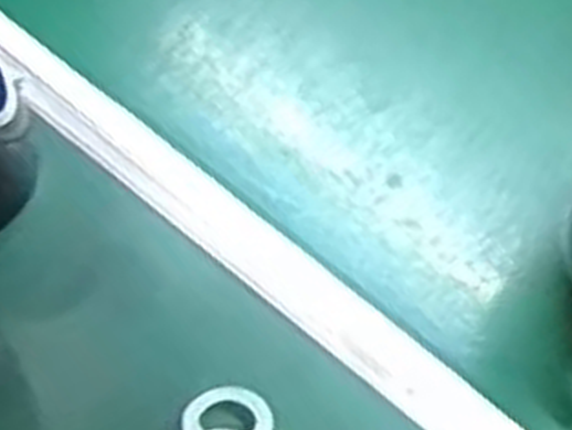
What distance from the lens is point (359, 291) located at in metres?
0.89

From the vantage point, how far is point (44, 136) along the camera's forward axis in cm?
90.0

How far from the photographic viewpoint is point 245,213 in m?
0.88

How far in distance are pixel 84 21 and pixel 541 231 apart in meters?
0.36

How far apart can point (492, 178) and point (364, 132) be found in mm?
94

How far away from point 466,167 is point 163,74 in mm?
225

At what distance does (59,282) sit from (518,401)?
320mm

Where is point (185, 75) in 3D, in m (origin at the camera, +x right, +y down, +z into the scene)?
(-0.072, -0.099, 0.924)

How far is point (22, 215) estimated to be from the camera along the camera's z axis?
0.88 meters

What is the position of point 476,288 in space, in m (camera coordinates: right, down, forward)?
(0.128, 0.049, 0.881)

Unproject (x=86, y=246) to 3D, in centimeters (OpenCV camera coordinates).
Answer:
(-13.6, 2.1, 88.5)

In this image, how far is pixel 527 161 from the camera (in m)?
0.90

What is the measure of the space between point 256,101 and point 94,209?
0.449 feet

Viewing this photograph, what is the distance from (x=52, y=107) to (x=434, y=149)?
0.879ft

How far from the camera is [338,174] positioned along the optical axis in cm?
90.2

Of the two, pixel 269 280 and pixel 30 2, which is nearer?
pixel 269 280

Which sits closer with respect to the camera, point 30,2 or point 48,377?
point 48,377

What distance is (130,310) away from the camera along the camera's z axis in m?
0.87

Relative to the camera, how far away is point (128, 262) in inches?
34.69

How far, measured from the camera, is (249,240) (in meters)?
0.88
